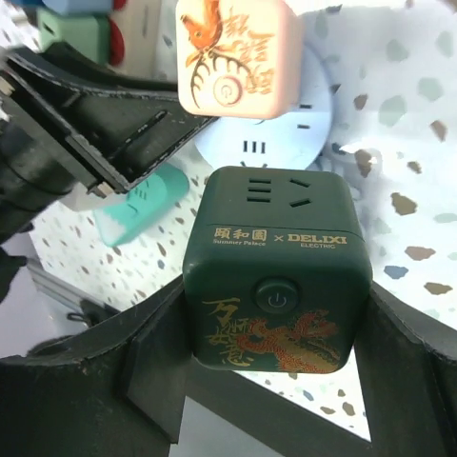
the depth move for the light blue plug located at <121, 223> to reach the dark green cube plug located at <277, 268>, relative to the camera, is closer
For the light blue plug located at <121, 223> to get to the dark green cube plug located at <277, 268>, it must be dragged across the image to the right.
